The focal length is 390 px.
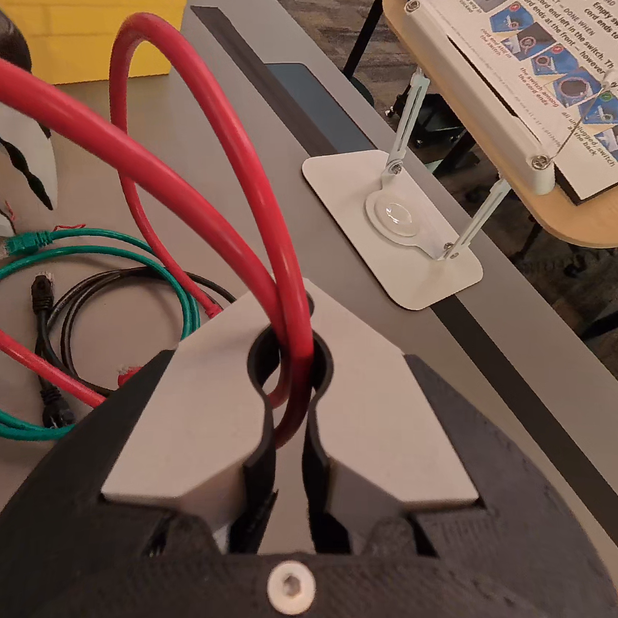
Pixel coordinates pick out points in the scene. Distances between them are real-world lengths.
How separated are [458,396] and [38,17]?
17.67 inches

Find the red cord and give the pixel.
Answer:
(146, 158)

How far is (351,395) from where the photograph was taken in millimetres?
83

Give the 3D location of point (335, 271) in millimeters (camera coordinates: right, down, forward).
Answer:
(26, -37, 412)

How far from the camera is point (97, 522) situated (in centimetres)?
5.8

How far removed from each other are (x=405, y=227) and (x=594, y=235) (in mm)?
209

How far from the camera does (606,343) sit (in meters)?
1.86

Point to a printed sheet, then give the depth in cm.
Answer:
(613, 0), 32.1 cm

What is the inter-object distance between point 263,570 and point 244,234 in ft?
1.18

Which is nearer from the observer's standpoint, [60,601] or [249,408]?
[60,601]

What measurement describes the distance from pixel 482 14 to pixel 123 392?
16.73 inches

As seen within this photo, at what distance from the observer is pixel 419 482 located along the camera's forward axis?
0.07 m

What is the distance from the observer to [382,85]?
2312 millimetres

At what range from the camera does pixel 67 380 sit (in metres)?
0.20

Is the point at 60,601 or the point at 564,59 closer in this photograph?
the point at 60,601

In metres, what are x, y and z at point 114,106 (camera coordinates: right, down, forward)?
(-0.077, -0.079, 0.153)

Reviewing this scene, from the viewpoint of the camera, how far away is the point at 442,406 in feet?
0.27

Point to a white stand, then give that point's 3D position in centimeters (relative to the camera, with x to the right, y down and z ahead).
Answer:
(395, 224), at (9.9, -9.8, 47.2)

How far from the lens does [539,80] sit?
0.32m
